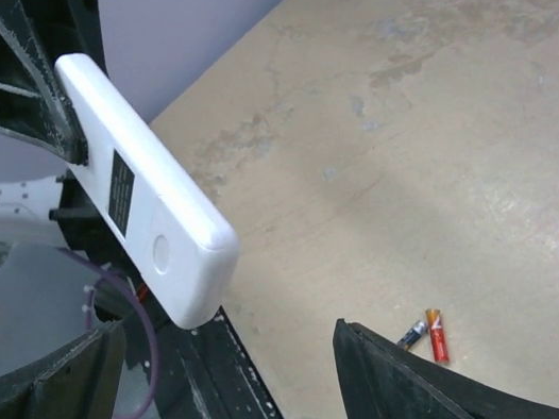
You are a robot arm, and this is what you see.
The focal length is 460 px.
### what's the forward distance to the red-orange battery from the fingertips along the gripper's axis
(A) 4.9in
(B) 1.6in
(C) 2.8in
(A)

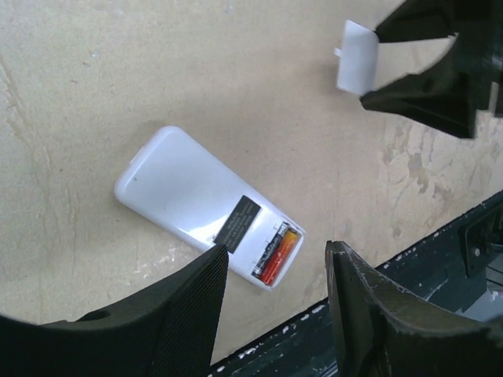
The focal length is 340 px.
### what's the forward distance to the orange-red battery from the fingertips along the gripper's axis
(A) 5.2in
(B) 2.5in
(B)

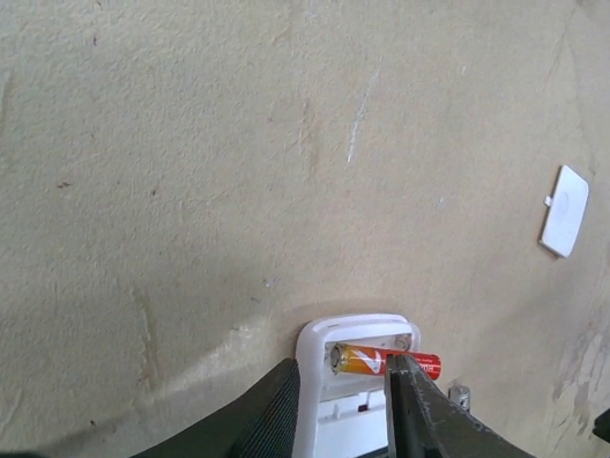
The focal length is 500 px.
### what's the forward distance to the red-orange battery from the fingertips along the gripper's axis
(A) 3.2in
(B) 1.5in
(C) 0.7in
(C)

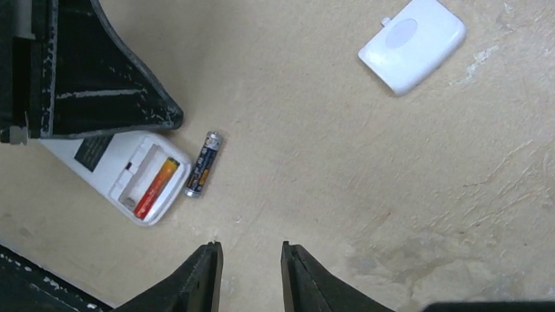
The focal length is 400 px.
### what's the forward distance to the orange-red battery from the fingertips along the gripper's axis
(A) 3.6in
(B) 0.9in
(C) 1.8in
(A)

